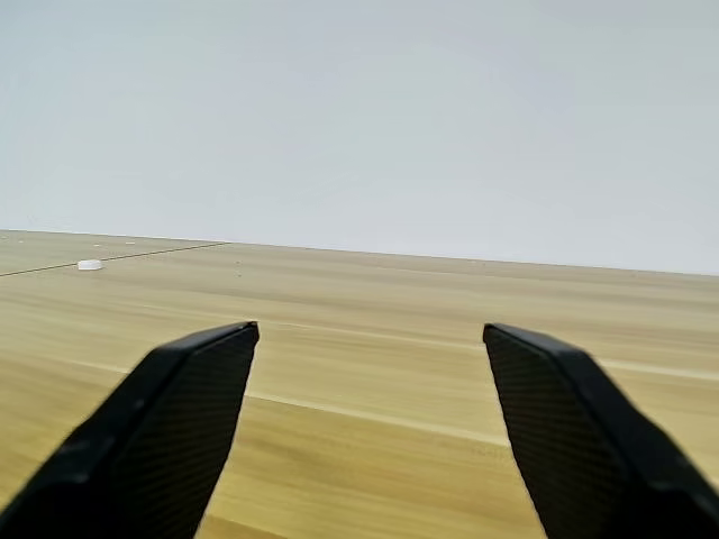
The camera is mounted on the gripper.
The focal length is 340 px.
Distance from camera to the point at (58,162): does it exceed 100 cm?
No
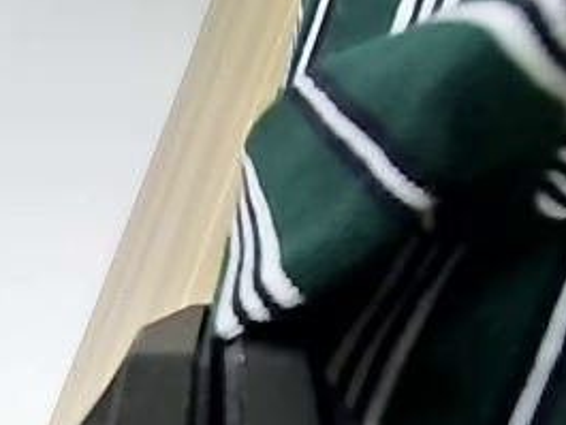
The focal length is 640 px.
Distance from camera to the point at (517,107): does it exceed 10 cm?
No
